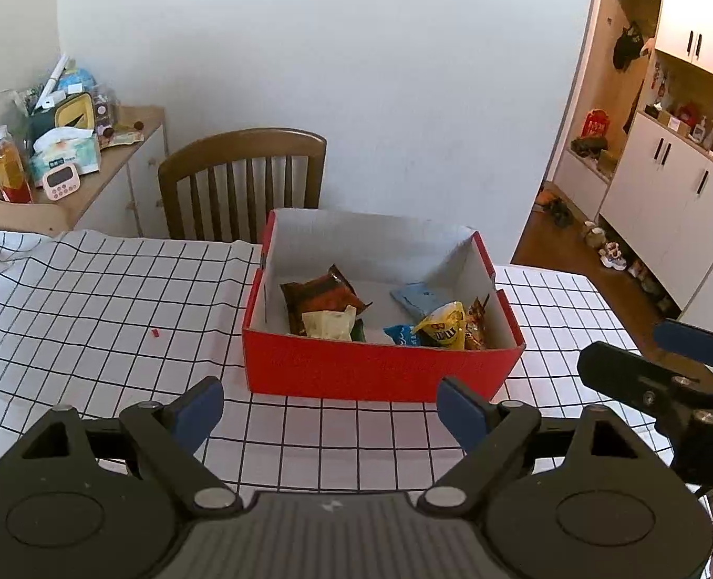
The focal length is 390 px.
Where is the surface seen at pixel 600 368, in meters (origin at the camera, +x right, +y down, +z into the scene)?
(0.095, 0.030, 0.130)

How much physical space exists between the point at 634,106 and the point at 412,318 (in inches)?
99.82

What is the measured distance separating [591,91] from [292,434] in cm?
320.2

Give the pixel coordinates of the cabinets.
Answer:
(677, 163)

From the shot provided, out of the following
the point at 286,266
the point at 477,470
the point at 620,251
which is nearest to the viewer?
the point at 477,470

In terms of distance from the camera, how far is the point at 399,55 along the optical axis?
967 millimetres

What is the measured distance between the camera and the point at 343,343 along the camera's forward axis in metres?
0.343

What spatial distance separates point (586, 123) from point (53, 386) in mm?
3377

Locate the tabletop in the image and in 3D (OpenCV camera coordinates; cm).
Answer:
(72, 317), at (-38.7, 3.8, 43.8)

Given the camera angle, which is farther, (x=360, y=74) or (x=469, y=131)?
(x=469, y=131)

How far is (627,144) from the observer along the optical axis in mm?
1973

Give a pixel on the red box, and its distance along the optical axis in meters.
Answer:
[377, 374], 0.382 meters

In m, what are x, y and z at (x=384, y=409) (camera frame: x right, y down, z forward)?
(0.032, 0.131, 0.419)

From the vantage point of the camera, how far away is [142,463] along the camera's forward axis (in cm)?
7.0

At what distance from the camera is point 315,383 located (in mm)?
394

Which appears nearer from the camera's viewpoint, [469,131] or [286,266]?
[286,266]

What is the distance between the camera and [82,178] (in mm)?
663

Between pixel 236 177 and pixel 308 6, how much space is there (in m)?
0.519

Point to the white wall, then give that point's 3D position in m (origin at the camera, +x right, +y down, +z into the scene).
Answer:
(335, 69), at (-0.051, -0.618, 0.982)

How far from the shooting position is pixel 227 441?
361 mm

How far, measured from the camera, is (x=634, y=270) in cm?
210.1
